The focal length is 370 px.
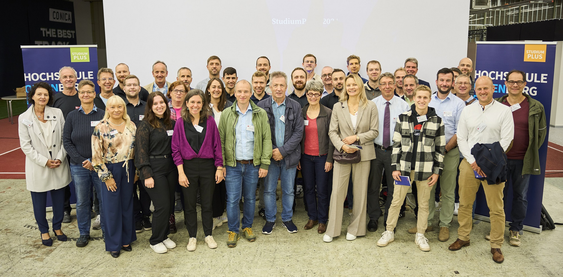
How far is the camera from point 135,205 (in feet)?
13.9

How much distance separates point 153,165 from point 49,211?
2.48 meters

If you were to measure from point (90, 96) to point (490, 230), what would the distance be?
4200 mm

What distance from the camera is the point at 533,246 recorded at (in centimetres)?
374

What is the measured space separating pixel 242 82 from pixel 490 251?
2.97 metres

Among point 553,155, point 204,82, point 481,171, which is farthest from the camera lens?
point 553,155

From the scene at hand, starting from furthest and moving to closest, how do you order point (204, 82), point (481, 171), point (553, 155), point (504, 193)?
point (553, 155), point (204, 82), point (504, 193), point (481, 171)

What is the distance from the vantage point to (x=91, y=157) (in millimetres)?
3660

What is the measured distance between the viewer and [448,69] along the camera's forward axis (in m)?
4.11

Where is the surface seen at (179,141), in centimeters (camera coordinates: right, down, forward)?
(-97, 3, 354)

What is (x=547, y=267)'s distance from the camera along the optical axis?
3311mm

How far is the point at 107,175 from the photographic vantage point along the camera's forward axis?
341 cm

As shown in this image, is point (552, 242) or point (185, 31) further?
point (185, 31)

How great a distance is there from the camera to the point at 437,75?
417 centimetres

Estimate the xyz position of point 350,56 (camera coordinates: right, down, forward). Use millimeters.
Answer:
(1013, -1187, 5402)

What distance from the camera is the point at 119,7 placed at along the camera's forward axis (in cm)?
576

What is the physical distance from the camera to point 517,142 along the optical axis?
3.71 meters

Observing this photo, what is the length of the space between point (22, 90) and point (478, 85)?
40.7 ft

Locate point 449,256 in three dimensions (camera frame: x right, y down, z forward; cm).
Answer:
(161, 113, 355)

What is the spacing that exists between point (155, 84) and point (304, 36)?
2393mm

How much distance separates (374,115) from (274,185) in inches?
51.1

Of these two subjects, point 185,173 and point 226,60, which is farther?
point 226,60
